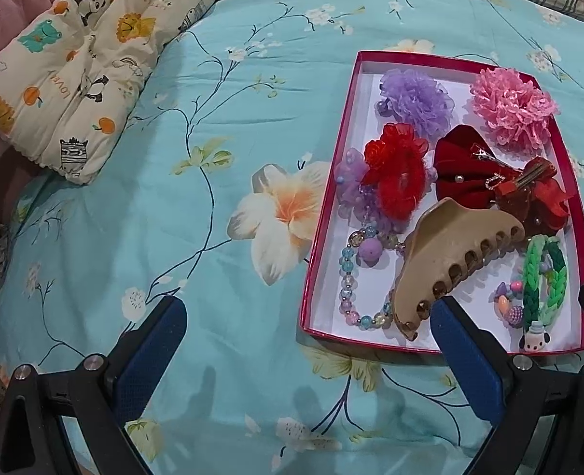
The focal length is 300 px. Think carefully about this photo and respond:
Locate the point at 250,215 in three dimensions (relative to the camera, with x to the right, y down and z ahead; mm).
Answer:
(-34, -17, 238)

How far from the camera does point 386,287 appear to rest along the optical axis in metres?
0.20

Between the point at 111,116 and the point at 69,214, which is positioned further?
the point at 111,116

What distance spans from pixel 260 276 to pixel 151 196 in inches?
6.13

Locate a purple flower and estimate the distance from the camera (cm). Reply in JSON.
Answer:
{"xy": [413, 102], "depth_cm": 21.8}

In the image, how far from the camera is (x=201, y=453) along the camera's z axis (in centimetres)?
15.6

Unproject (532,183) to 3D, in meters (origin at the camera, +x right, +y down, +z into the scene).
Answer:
(0.169, -0.034, 0.157)

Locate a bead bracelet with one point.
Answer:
[355,283]

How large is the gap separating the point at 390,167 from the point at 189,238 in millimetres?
173

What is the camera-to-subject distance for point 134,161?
313 mm

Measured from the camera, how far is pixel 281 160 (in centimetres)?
26.0

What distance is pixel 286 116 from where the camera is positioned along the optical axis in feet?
0.93

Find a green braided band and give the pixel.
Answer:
(541, 278)

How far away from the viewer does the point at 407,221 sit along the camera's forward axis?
209 mm

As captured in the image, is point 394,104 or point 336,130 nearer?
point 394,104

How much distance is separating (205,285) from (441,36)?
39.0 cm

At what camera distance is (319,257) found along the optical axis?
19.5 cm

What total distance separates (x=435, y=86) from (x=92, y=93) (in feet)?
1.42

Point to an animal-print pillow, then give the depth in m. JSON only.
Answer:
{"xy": [85, 56], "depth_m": 0.297}

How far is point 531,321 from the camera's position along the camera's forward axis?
5.52 inches

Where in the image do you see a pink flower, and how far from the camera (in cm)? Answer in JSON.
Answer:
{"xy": [512, 109], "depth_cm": 19.4}

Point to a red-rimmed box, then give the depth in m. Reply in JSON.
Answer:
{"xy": [329, 196], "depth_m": 0.207}
